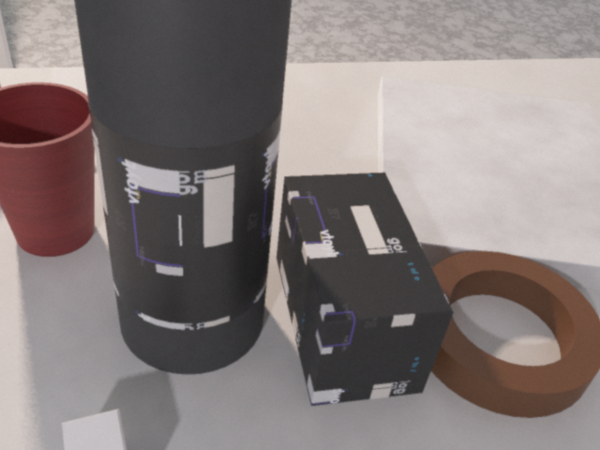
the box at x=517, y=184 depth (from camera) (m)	0.495
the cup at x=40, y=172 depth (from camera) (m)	0.364
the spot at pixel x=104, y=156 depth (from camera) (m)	0.277
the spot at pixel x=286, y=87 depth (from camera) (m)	0.619
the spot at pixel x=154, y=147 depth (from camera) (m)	0.258
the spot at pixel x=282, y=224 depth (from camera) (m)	0.404
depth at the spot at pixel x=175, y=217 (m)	0.282
